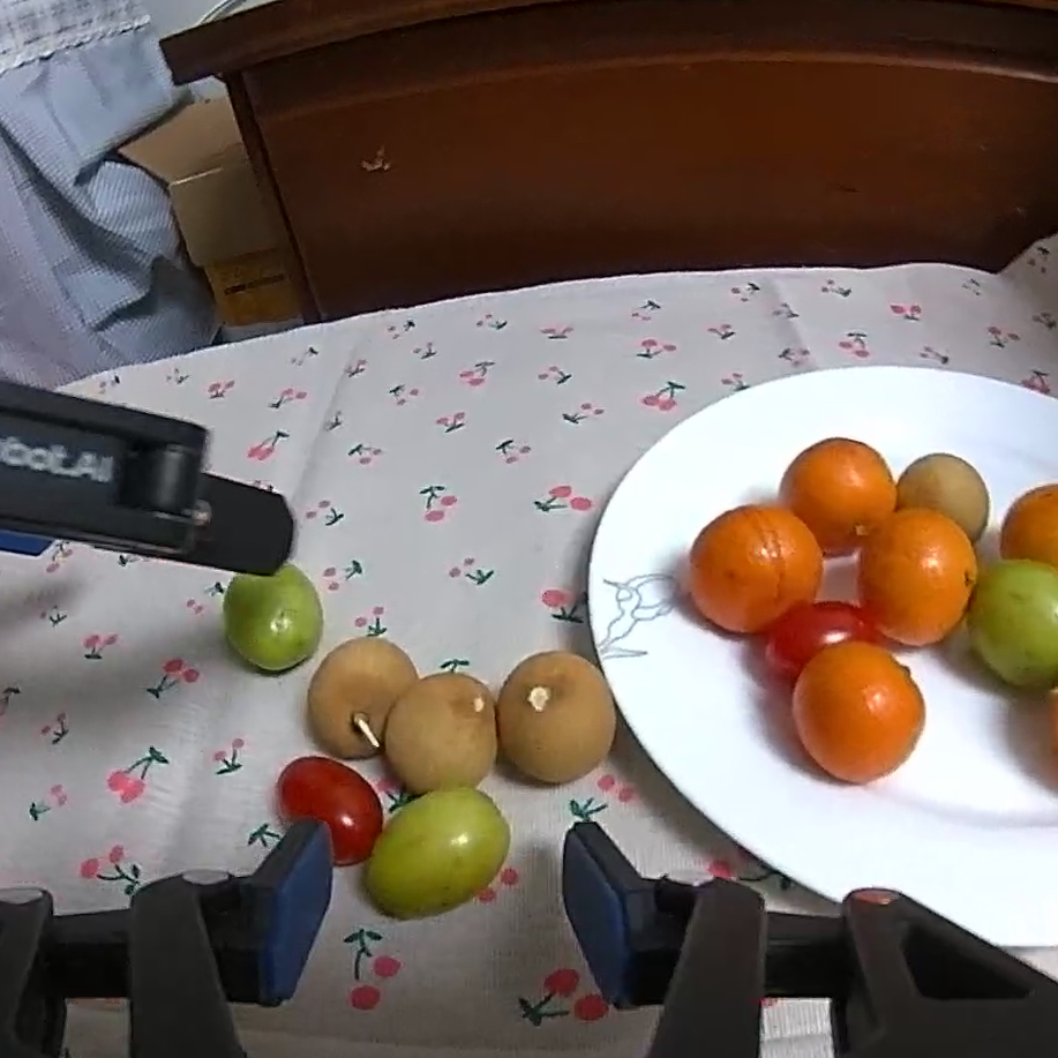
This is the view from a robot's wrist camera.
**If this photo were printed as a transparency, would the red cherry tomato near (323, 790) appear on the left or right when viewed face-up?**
Left

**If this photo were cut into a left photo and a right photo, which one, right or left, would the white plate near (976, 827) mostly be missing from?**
Left

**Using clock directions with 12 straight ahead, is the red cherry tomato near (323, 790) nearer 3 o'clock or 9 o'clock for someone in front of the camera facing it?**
3 o'clock

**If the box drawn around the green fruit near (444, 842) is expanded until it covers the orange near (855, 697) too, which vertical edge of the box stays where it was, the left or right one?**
Left

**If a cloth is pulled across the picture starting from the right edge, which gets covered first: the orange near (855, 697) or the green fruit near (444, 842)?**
The orange

